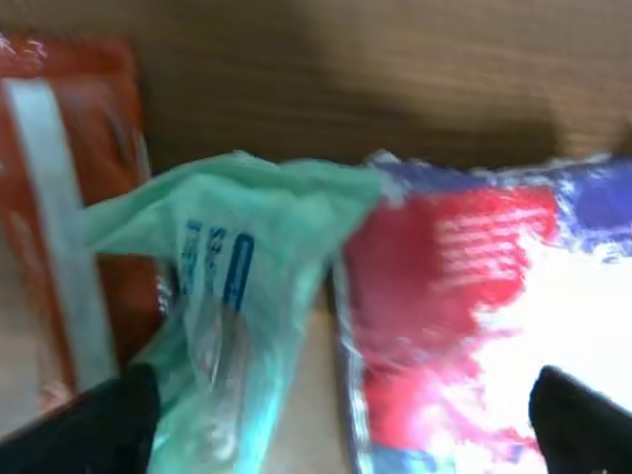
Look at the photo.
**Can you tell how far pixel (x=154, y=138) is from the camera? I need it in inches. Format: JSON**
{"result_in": 5.7}

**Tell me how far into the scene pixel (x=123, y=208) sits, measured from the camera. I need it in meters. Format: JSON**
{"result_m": 0.122}

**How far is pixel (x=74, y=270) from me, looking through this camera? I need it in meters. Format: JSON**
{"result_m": 0.118}

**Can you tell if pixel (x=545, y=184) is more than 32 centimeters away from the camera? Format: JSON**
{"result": false}

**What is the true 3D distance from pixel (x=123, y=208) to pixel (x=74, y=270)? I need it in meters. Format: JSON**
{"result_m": 0.021}

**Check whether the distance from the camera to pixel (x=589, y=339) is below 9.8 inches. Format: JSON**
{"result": true}

